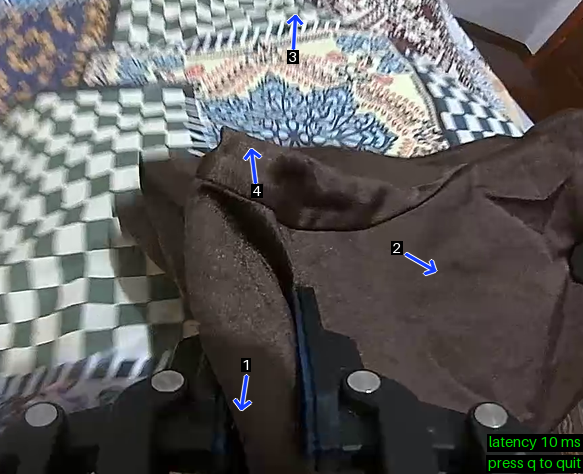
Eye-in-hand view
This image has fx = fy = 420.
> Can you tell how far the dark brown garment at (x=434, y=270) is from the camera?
Approximately 0.168 m.
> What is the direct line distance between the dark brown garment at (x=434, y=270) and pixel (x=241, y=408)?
Approximately 0.112 m.
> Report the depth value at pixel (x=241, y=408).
Approximately 0.083 m.
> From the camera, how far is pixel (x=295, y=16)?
Approximately 0.315 m.
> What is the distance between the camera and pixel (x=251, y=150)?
Approximately 0.156 m.
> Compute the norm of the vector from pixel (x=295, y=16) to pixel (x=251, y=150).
Approximately 0.221 m.
